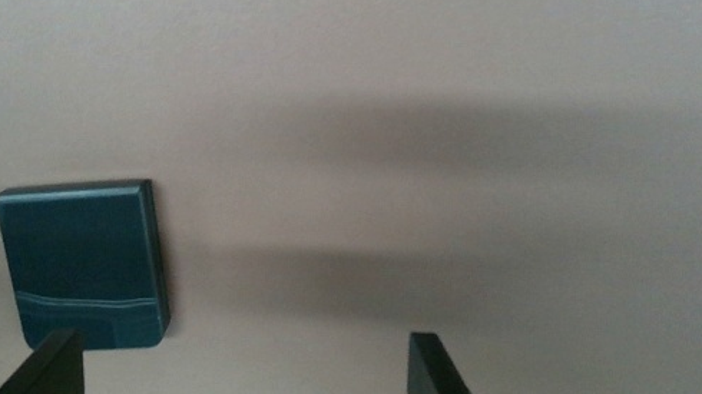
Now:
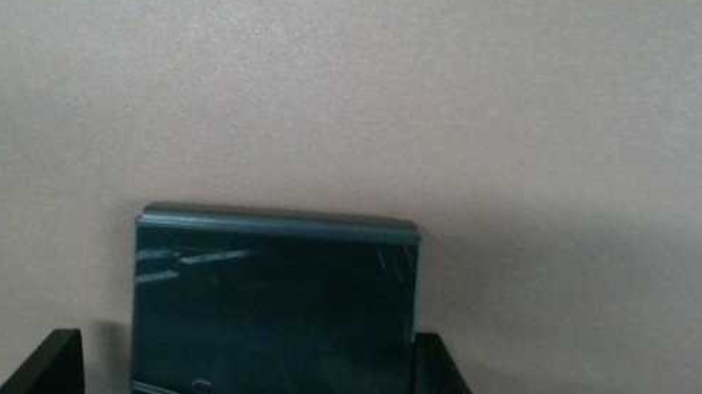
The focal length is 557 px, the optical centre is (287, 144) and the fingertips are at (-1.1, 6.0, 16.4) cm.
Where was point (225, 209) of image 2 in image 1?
[50, 186]
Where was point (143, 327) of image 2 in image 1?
[16, 268]
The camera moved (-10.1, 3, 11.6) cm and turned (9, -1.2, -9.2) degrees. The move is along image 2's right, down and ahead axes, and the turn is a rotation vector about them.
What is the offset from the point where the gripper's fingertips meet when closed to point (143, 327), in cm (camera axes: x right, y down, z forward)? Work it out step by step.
Same point in image 1: (16, 268)
Lens distortion: small
Corrected for the turn = (16, 268) rotated by (-9, 1.2, 9.2) degrees = (-5, 315)
Parallax in x = -5 − 143 = -148 px
Pixels from centre = -5 − 287 = -292 px
Depth = (focal length × move right − pixels from centre × move ahead) ÷ parallax = (557 × (-10.1) − (-292) × 11.6) ÷ (-148) = (-5625.7 − (-3387.2)) ÷ (-148) = -2238.5 ÷ (-148) = 15.1 cm
Right of the camera = (x − centre x) × depth ÷ focal length = (143 − 287) × 15.1 ÷ 557 = -3.9 cm
Down from the camera = (y − centre y) × depth ÷ focal length = (327 − 144) × 15.1 ÷ 557 = 5.0 cm
Offset = (right, down, depth) − fingertips = (-3.9, 5.0, 15.1) − (-1.1, 6.0, 16.4) = (-2.8, -1.0, -1.3) cm
If I closed now, would that point be between the fingertips? maybe
